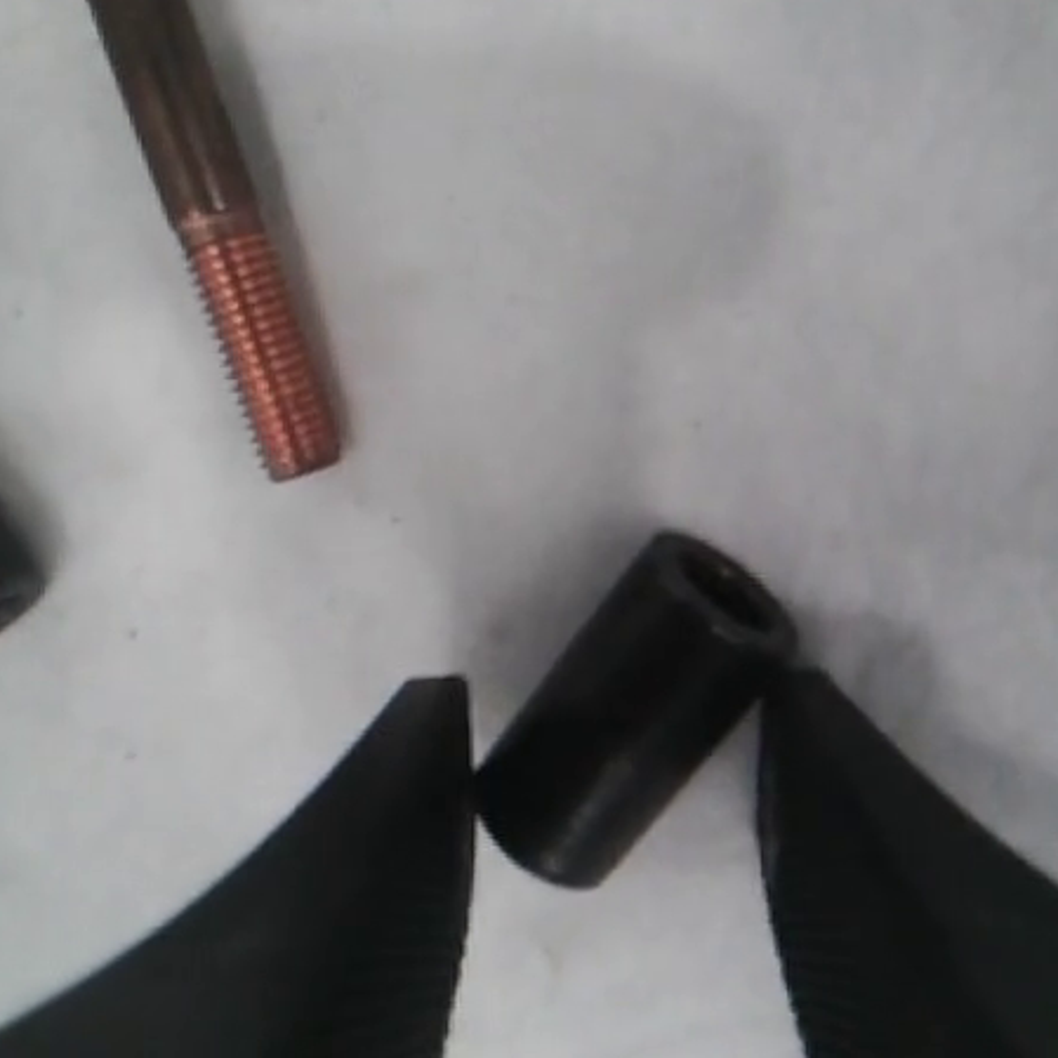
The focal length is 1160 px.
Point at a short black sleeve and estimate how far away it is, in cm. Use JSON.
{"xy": [646, 677], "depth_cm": 11.2}
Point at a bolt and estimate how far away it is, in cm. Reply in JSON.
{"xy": [248, 352], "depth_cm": 12.4}
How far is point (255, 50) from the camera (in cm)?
12.8
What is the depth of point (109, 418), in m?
0.142
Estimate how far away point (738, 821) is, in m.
0.129
